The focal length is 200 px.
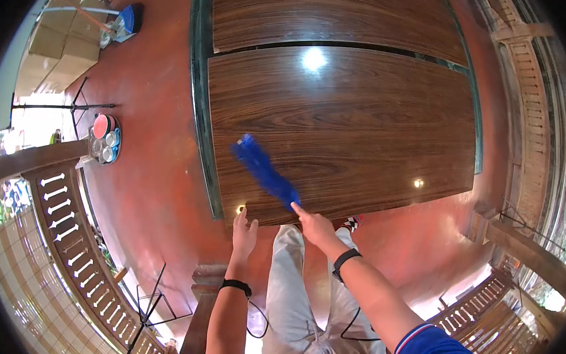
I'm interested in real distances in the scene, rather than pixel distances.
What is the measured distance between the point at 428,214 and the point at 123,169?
2030 mm

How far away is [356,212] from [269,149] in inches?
14.95

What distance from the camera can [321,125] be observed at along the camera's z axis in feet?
1.978

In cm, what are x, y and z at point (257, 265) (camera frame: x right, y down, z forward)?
(-16.5, 56.7, 119.5)

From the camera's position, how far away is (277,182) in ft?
2.038

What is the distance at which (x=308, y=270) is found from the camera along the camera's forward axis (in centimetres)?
115.8

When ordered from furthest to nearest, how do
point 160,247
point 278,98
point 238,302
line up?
point 160,247 > point 278,98 > point 238,302

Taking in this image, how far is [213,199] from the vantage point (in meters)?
1.038

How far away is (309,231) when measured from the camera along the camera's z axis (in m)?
0.533

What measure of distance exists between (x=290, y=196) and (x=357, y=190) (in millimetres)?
229

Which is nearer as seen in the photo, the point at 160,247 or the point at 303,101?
the point at 303,101

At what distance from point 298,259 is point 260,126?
58.2 centimetres

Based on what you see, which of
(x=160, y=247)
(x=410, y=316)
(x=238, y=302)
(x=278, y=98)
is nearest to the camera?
(x=410, y=316)

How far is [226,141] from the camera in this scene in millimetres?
609

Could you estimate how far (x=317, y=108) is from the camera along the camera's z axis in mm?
597

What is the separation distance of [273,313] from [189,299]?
3.652 feet

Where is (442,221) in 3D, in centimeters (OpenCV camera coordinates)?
(118.9, 32.6, 112.7)

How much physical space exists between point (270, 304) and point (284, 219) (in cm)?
29.2

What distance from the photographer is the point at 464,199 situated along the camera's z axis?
115.1 cm

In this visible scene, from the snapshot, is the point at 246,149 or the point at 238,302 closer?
the point at 238,302

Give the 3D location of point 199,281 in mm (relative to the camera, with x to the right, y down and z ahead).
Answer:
(-492, 603, 989)

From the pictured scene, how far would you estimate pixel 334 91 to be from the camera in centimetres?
59.1
